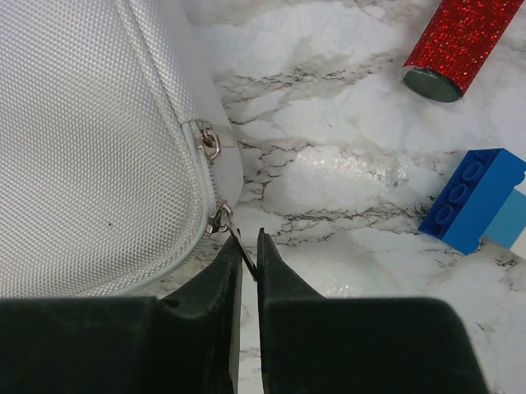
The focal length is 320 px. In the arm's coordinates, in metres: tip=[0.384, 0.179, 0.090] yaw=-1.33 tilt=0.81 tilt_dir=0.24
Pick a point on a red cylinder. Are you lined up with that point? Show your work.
Red cylinder: at (459, 38)
Spot straight below the gripper: (256, 221)
Gap right in the picture: about 0.113 m
Gap up in the picture: about 0.104 m
Picture right, in the arm's axes = (cos(yaw), sin(yaw)) = (cos(-1.33), sin(-1.33)) = (0.238, -0.971)
Picture up, in the arm's axes = (-sin(yaw), cos(yaw)) = (0.971, 0.238)
Move = gap right * picture right + gap up * picture up = 0.113 * (0.238, -0.971) + 0.104 * (0.971, 0.238) = (0.128, -0.085) m
Target = tip + move = (0.384, 0.179) + (0.128, -0.085) = (0.512, 0.094) m
Length of the move = sqrt(0.128^2 + (-0.085)^2) = 0.154 m
Lined up (within 0.02 m)? 0.154 >= 0.02, so no
